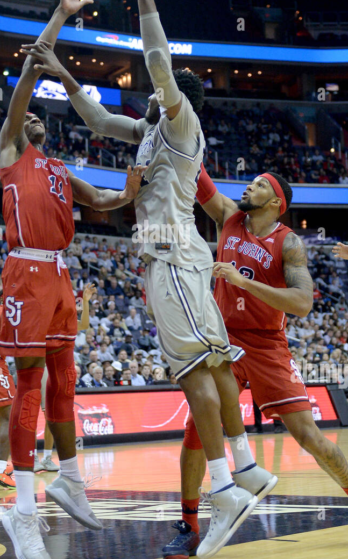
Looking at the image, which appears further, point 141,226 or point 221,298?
point 221,298

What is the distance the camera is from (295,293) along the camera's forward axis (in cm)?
453

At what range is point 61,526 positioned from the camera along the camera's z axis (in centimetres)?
530

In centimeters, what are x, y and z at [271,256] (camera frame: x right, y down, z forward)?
(64, -15, 500)

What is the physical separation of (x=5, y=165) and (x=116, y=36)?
93.4ft

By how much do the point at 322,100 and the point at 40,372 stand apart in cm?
3227

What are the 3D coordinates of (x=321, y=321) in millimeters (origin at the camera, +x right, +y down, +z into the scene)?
(4746, 1335, 24520)

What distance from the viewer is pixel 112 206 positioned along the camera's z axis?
476 cm

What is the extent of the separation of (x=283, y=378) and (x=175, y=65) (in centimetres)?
3042

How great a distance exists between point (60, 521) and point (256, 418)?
35.9 feet

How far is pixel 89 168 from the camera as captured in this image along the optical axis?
26.6 m

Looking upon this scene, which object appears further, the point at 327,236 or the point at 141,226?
the point at 327,236

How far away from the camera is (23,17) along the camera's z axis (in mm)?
28529

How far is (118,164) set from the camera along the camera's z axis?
28.2 meters

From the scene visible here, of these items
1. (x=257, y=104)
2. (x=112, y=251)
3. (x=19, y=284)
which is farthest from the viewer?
(x=257, y=104)

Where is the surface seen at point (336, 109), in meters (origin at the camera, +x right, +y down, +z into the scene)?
(7.58, -7.95, 35.41)

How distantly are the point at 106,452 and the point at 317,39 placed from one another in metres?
28.9

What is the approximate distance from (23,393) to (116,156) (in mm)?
25014

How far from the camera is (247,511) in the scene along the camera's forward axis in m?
3.84

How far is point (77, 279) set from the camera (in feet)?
66.6

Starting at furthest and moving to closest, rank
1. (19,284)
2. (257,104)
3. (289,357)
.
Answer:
(257,104) > (289,357) > (19,284)

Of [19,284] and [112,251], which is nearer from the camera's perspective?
[19,284]

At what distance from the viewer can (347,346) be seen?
865 inches
